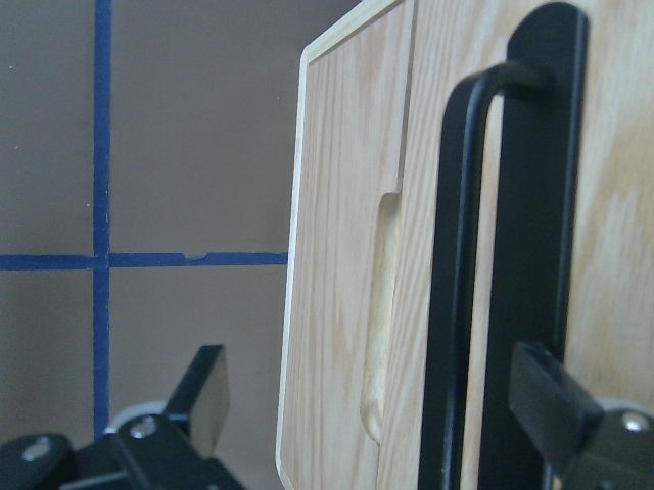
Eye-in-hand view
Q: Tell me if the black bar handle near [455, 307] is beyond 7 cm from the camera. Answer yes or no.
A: yes
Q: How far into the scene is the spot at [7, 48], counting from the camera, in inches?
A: 11 in from the camera.
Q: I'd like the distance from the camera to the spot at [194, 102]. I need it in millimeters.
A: The spot at [194, 102] sits about 336 mm away.
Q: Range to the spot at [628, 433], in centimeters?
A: Depth: 10 cm.
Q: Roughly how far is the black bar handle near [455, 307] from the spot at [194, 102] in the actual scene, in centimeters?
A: It comes to 27 cm.
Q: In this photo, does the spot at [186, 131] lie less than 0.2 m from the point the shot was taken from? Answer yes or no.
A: no
